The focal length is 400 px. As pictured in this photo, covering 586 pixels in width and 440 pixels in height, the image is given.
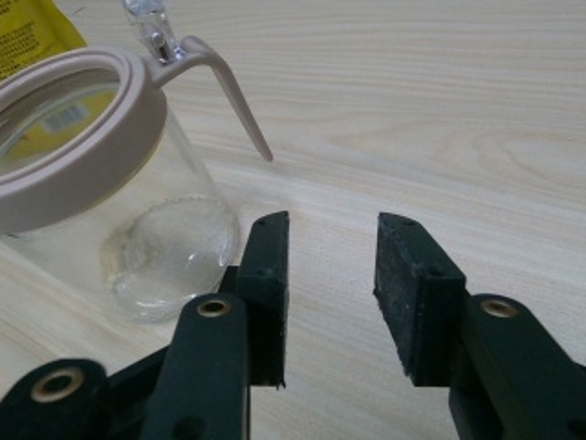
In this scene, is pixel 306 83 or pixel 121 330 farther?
pixel 306 83

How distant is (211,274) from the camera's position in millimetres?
183

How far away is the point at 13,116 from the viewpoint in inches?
6.26

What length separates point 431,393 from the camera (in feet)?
0.458

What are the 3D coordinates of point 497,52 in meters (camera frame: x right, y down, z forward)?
(0.124, -0.102, 0.239)

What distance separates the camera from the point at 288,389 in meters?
0.153

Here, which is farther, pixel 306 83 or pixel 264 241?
pixel 306 83

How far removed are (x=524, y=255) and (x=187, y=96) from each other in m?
0.242

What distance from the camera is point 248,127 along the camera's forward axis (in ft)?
0.593

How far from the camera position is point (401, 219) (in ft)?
0.315

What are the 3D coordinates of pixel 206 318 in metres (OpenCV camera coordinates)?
(-0.015, 0.017, 0.068)

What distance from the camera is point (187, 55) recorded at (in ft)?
0.468

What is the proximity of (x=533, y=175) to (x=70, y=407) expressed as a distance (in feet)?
0.646

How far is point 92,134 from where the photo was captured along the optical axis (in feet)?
0.389

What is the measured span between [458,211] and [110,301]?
0.516 feet

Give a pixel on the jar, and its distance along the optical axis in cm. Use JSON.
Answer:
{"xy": [77, 184], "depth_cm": 11.7}

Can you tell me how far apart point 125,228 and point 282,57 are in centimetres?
20.3

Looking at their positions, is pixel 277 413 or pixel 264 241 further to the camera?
pixel 277 413
